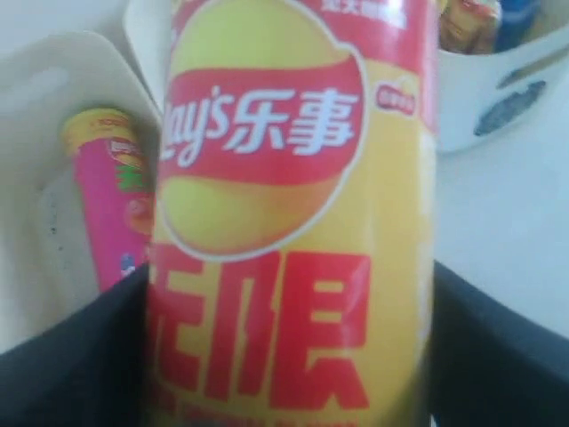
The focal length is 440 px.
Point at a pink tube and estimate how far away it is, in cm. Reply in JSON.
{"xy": [108, 200], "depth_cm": 36.5}
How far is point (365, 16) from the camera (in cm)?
8.1
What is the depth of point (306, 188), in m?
0.076
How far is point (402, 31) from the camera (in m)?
0.084
